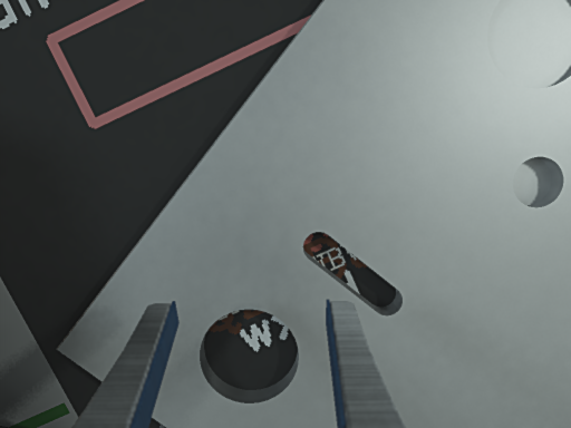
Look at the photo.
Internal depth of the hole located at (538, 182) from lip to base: 0.006 m
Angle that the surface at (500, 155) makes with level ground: 0°
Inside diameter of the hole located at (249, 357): 0.033 m
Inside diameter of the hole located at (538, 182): 0.016 m
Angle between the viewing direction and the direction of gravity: 7°
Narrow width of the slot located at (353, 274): 0.010 m
